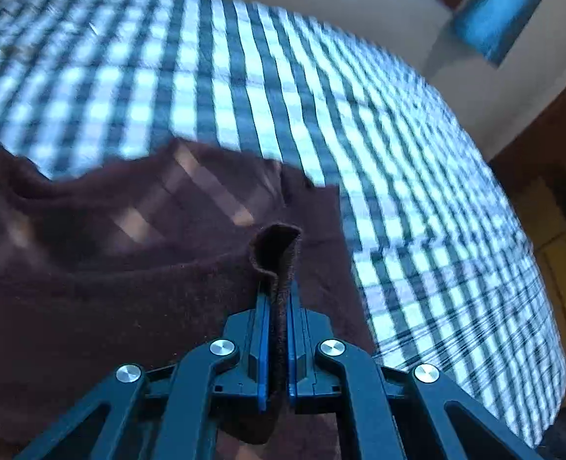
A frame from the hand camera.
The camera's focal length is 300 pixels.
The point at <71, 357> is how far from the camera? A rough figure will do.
14 cm
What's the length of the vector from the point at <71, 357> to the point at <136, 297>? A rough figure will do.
6 cm
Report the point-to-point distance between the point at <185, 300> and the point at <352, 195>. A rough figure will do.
21 cm
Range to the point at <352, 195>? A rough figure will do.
32 cm
